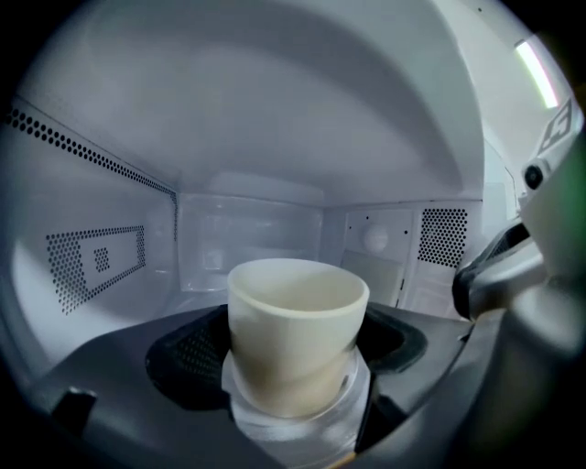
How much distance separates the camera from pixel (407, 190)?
0.129 m
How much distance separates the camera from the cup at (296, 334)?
0.051 m
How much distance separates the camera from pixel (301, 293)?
0.100 m
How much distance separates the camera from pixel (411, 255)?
0.131 m
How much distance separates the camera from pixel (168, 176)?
0.151 m
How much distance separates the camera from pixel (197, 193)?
0.211 m
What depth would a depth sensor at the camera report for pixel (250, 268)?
0.089 m
